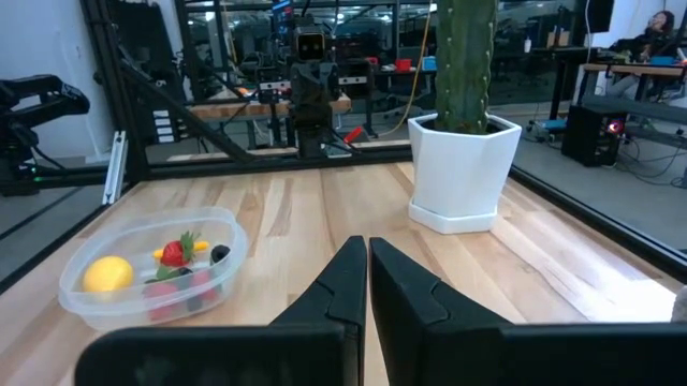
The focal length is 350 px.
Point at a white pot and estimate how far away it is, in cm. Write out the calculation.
Pixel: (462, 161)
Edges: (415, 173), (507, 173)
Size in pixels = 507 − 415 = 92 px
Physical size ≈ 11.5 cm
Distance from the camera = focal length × physical size ÷ size in pixels = 350 × 11.5 ÷ 92 = 43.8 cm
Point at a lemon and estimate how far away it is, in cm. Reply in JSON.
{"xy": [108, 277], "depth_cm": 35.1}
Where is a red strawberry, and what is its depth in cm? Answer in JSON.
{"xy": [158, 288], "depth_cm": 31.0}
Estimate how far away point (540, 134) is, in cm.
398.4
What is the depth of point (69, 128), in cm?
340.7
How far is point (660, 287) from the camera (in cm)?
35.3
